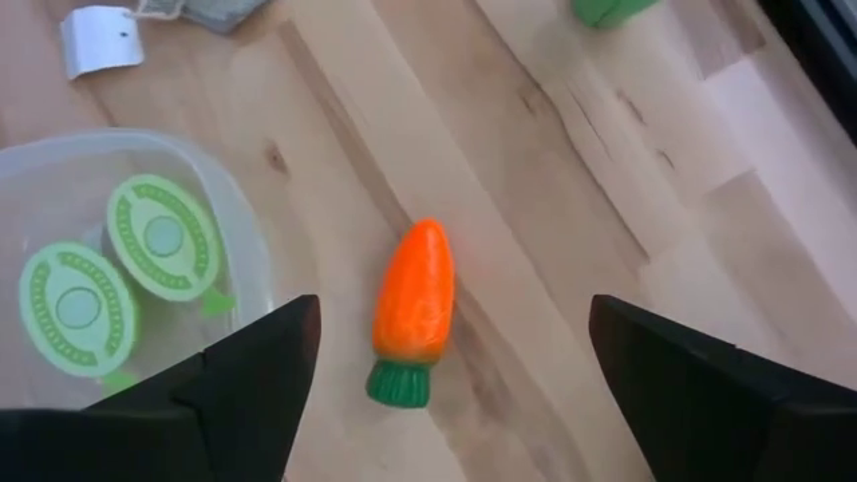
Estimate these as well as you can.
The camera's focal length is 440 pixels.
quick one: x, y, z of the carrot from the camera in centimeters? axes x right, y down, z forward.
(-0.7, 3.4, 22.1)
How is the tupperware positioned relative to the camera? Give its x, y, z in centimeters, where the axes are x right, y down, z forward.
(-18.9, -3.1, 21.2)
